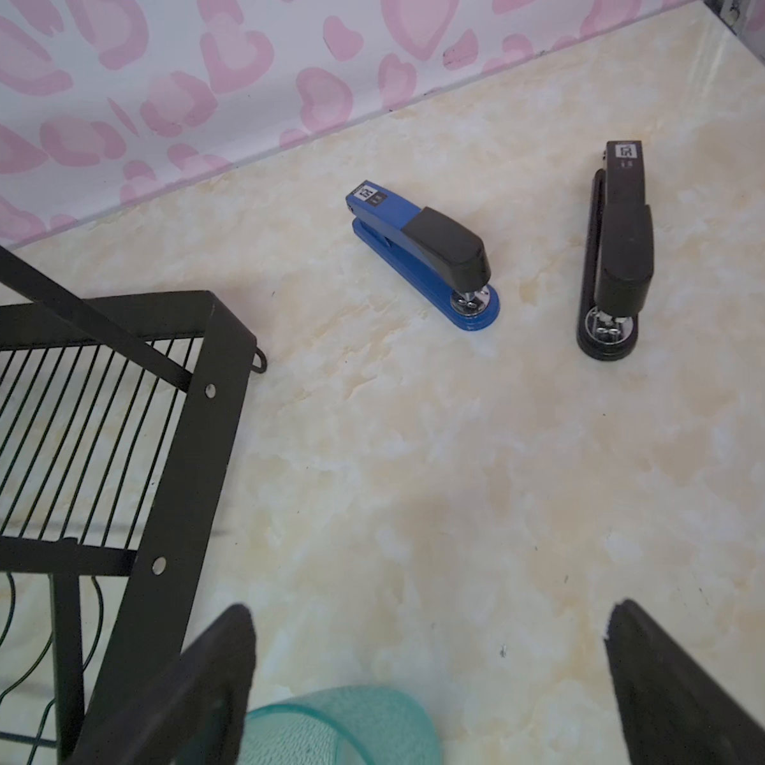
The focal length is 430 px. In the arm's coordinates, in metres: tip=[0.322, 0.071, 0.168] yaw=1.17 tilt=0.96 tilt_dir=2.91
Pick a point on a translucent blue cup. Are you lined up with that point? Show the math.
Translucent blue cup: pixel (355, 723)
Where the gripper would land if lowered vertically: (489, 623)
Error right in the picture ~ -0.034 m
Error up in the picture ~ -0.025 m
Picture right, in the arm's axes = (cos(yaw), sin(yaw)) = (cos(1.17), sin(1.17)) = (0.390, 0.921)
Picture up, in the arm's axes = (-sin(yaw), cos(yaw)) = (-0.921, 0.390)
Move = error right * picture right + error up * picture up = -0.034 * (0.390, 0.921) + (-0.025) * (-0.921, 0.390) = (0.010, -0.041) m
Target = tip + move = (0.322, 0.071) + (0.010, -0.041) = (0.332, 0.030) m
Length of the move = sqrt(0.010**2 + (-0.041)**2) = 0.042 m
Lined up (within 0.02 m)? 0.042 >= 0.02, so no
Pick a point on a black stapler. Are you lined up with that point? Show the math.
Black stapler: pixel (618, 259)
Where the gripper would land if lowered vertically: (489, 623)
Error right in the picture ~ 0.088 m
Error up in the picture ~ 0.166 m
Picture right, in the arm's axes = (cos(yaw), sin(yaw)) = (cos(1.17), sin(1.17)) = (0.390, 0.921)
Picture up, in the arm's axes = (-sin(yaw), cos(yaw)) = (-0.921, 0.390)
Move = error right * picture right + error up * picture up = 0.088 * (0.390, 0.921) + 0.166 * (-0.921, 0.390) = (-0.119, 0.146) m
Target = tip + move = (0.322, 0.071) + (-0.119, 0.146) = (0.203, 0.217) m
Length of the move = sqrt((-0.119)**2 + 0.146**2) = 0.188 m
Lined up (within 0.02 m)? 0.188 >= 0.02, so no
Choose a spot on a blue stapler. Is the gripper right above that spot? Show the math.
Blue stapler: pixel (431, 250)
Where the gripper would land if lowered vertically: (489, 623)
Error right in the picture ~ -0.017 m
Error up in the picture ~ 0.198 m
Picture right, in the arm's axes = (cos(yaw), sin(yaw)) = (cos(1.17), sin(1.17)) = (0.390, 0.921)
Picture up, in the arm's axes = (-sin(yaw), cos(yaw)) = (-0.921, 0.390)
Move = error right * picture right + error up * picture up = -0.017 * (0.390, 0.921) + 0.198 * (-0.921, 0.390) = (-0.189, 0.062) m
Target = tip + move = (0.322, 0.071) + (-0.189, 0.062) = (0.133, 0.133) m
Length of the move = sqrt((-0.189)**2 + 0.062**2) = 0.199 m
Lined up (within 0.02 m)? 0.199 >= 0.02, so no
